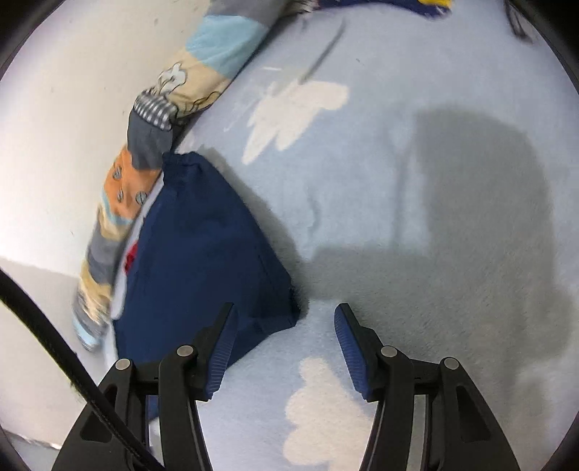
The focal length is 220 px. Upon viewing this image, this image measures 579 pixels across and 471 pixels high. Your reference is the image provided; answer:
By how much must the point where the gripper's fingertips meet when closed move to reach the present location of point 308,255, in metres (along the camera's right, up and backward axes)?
(0.015, 0.033, -0.024)

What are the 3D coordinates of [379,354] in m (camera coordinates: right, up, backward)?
(0.036, -0.040, -0.073)

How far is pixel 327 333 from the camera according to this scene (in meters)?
0.13

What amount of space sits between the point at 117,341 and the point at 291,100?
0.62 metres

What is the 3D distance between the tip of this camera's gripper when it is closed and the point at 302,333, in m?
0.03

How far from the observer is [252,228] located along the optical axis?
0.18 m

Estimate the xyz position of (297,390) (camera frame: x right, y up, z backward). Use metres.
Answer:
(0.008, -0.100, -0.135)

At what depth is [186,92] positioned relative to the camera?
34.1 cm

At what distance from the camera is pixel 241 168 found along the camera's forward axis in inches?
9.09

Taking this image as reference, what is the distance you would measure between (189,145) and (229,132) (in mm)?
170

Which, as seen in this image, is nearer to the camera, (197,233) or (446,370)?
(446,370)

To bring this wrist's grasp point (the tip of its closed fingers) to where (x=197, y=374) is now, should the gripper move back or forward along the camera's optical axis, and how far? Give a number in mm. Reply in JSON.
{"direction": "back", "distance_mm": 63}

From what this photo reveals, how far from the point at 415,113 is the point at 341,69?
0.361ft

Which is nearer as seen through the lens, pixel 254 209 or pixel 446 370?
pixel 446 370

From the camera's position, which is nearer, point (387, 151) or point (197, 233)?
point (387, 151)

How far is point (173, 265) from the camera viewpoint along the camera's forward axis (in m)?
0.25

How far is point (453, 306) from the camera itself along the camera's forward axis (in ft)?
0.29

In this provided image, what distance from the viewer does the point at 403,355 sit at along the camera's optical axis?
7.0 cm

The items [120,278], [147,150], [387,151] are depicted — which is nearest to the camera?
[387,151]

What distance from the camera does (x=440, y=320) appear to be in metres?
0.09

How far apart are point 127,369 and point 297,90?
10.84 inches

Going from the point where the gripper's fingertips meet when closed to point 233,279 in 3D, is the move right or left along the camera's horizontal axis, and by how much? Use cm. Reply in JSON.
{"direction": "left", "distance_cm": 4.3}

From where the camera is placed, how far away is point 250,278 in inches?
6.47

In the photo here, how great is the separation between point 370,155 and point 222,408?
26.0cm

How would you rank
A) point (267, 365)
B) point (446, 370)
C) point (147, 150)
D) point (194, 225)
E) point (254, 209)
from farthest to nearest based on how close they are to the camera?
point (147, 150), point (194, 225), point (254, 209), point (267, 365), point (446, 370)

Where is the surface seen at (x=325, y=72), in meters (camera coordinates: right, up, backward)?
(0.044, 0.193, -0.183)

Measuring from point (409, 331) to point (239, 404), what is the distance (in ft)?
0.52
